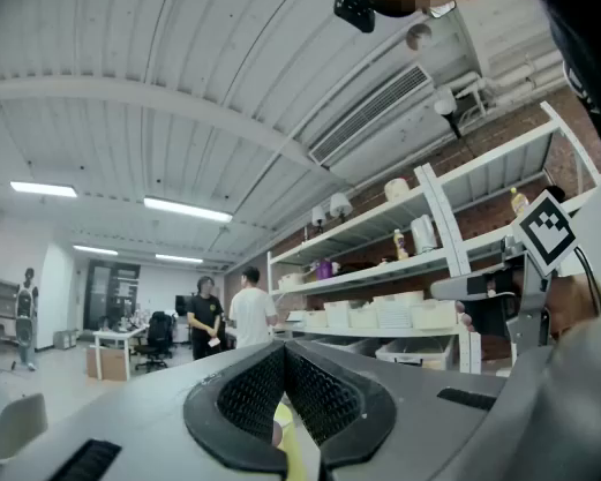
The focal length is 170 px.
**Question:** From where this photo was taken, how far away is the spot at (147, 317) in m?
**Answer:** 3.33

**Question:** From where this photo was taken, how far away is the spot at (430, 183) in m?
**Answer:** 0.99

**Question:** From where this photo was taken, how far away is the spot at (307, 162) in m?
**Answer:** 1.87

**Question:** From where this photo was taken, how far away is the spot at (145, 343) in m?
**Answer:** 2.46

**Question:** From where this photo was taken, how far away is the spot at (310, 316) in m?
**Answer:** 1.58

